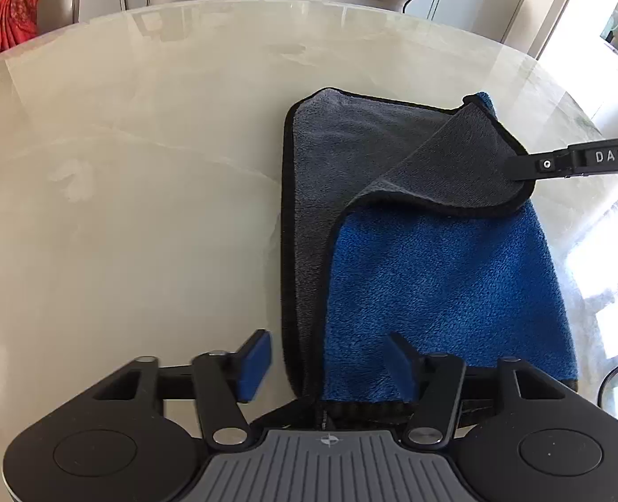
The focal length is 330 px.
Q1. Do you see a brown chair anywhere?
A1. no

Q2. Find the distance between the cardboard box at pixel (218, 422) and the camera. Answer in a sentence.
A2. I can't answer that: there isn't a cardboard box in the photo.

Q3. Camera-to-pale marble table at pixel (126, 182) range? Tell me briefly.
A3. 238 mm or so.

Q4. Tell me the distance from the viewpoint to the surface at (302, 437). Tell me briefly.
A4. Close to 61 mm.

